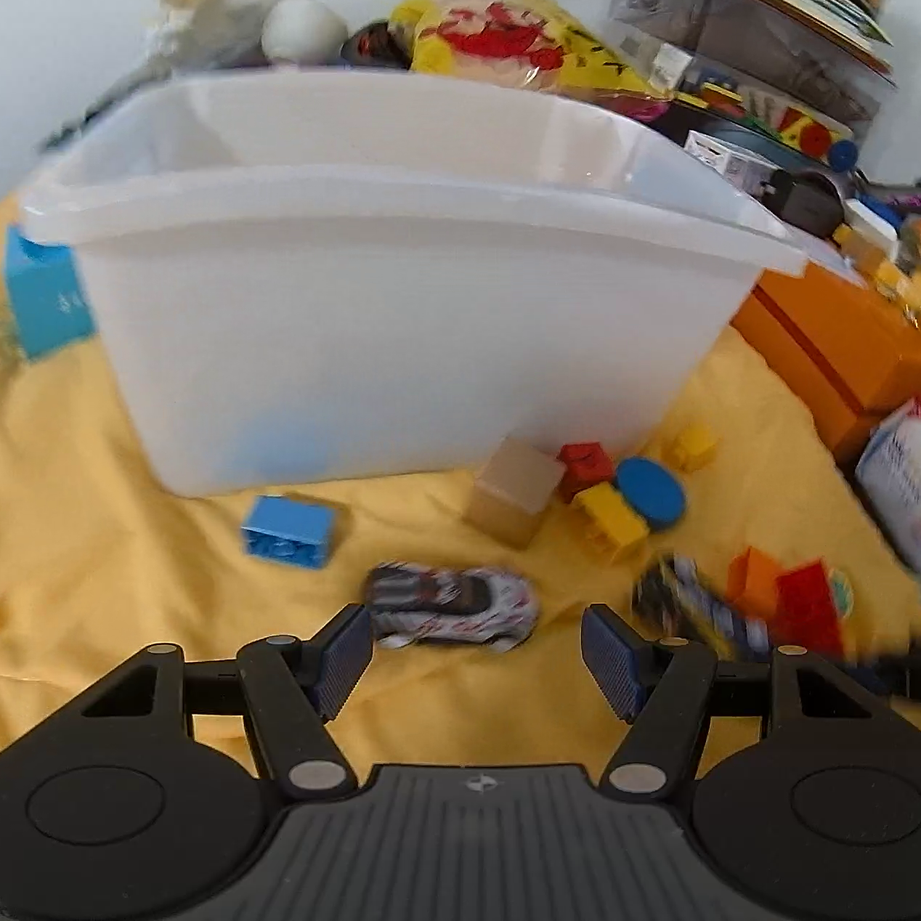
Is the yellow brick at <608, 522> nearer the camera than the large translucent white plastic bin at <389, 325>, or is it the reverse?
The large translucent white plastic bin.
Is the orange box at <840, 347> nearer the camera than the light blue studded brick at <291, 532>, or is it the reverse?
The light blue studded brick.
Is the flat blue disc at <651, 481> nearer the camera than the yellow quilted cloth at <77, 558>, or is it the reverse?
The yellow quilted cloth.
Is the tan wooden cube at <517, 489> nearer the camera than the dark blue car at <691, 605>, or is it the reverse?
The dark blue car.
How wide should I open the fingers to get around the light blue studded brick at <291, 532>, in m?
Roughly 0.024 m.
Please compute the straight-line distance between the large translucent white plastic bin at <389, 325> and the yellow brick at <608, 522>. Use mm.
Roughly 121 mm.
